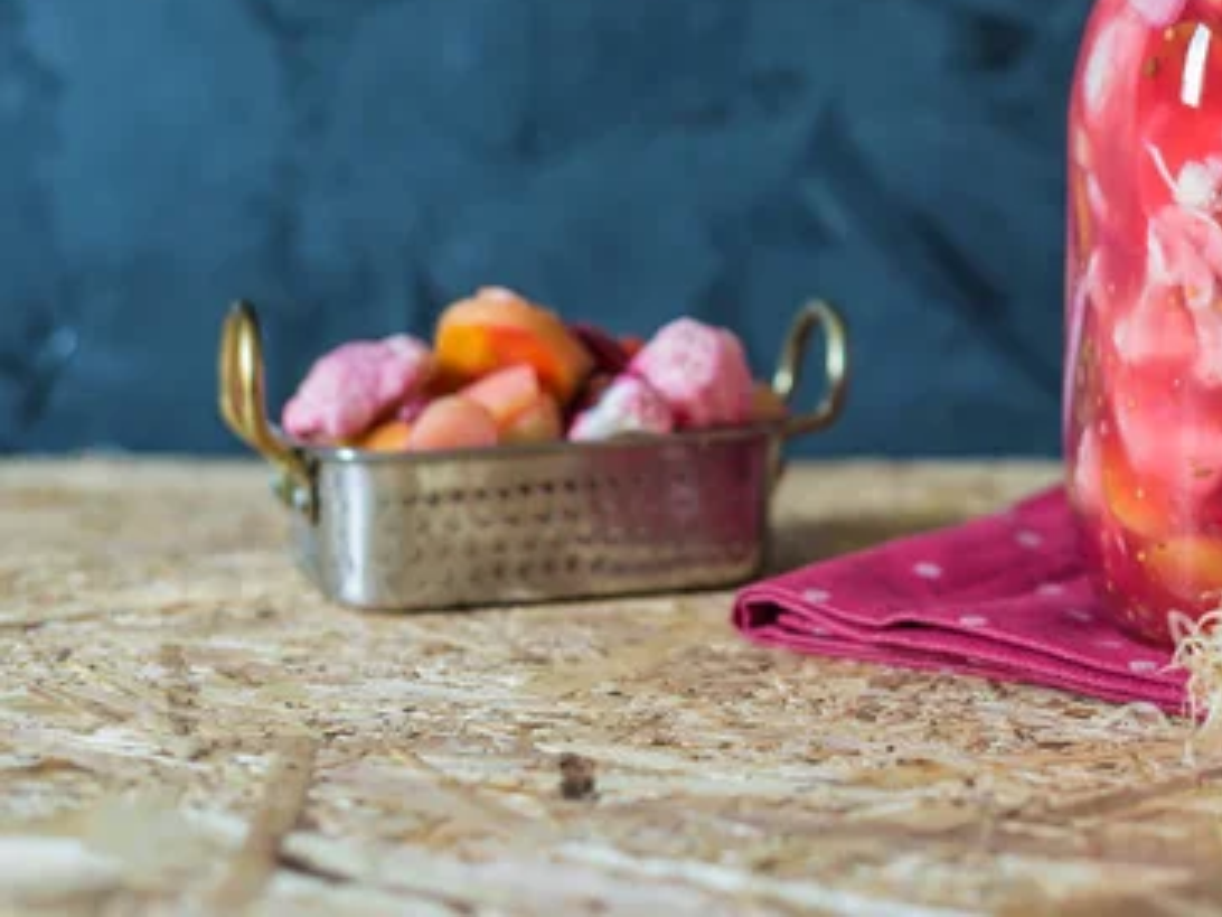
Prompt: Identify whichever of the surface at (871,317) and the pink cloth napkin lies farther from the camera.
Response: the surface at (871,317)

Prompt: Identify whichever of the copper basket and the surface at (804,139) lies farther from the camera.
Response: the surface at (804,139)

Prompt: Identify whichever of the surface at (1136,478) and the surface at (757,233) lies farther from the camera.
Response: the surface at (757,233)

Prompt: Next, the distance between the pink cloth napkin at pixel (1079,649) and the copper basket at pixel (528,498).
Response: ~161 millimetres

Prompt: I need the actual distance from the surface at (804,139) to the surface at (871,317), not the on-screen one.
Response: ~60 millimetres

